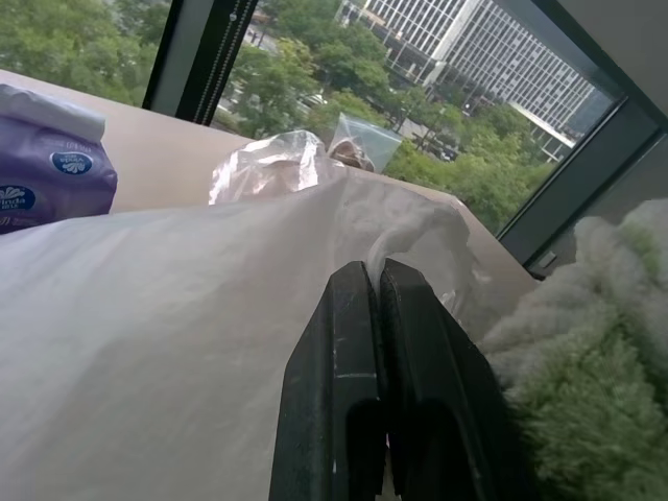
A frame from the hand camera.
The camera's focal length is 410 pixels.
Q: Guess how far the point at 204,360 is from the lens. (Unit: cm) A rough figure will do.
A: ~9 centimeters.
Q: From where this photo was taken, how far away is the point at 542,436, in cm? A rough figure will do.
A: ~6 centimeters.
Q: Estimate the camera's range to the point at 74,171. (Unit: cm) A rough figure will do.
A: ~27 centimeters.
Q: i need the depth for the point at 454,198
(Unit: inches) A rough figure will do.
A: ~38 inches.
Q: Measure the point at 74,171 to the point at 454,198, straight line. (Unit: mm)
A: ~828 millimeters.
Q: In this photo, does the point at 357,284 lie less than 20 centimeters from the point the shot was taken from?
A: Yes.
